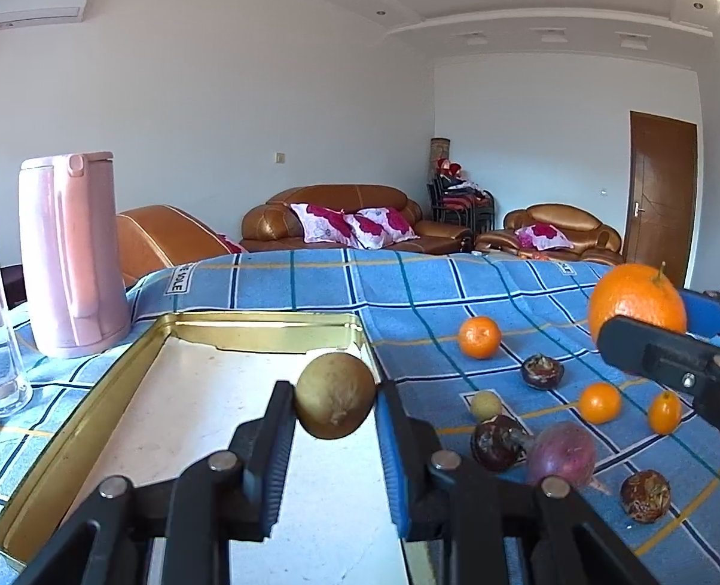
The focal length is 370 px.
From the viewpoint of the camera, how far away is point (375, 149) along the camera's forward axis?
372.7 cm

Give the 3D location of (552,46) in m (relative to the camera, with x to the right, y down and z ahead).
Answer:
(2.314, -2.878, 3.130)

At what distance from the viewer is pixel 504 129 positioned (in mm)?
3944

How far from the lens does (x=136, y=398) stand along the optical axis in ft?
0.810

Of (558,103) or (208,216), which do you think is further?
(558,103)

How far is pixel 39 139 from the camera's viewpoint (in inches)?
55.94

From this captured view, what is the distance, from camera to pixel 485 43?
137.53 inches

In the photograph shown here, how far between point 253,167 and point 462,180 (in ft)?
8.325

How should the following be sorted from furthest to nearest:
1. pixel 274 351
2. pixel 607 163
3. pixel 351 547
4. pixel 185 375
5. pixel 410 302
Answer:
pixel 607 163
pixel 410 302
pixel 274 351
pixel 185 375
pixel 351 547

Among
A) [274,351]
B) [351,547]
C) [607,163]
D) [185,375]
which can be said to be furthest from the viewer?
[607,163]

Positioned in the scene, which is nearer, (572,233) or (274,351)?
(274,351)

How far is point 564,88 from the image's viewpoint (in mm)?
3336

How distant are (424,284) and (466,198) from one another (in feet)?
12.330

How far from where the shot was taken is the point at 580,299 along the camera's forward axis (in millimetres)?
512

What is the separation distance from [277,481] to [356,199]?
10.805 feet

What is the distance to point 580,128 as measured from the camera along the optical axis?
337.0 centimetres

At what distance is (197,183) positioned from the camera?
238.8 cm

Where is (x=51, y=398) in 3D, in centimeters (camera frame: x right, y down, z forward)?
(-27.9, 9.6, 23.5)

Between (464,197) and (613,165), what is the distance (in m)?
1.882

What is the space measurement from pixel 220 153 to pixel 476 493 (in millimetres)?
2839

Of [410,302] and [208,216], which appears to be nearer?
[410,302]

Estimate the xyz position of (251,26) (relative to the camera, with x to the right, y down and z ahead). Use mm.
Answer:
(-837, -2181, 2305)

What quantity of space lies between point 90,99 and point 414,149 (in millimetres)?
3582
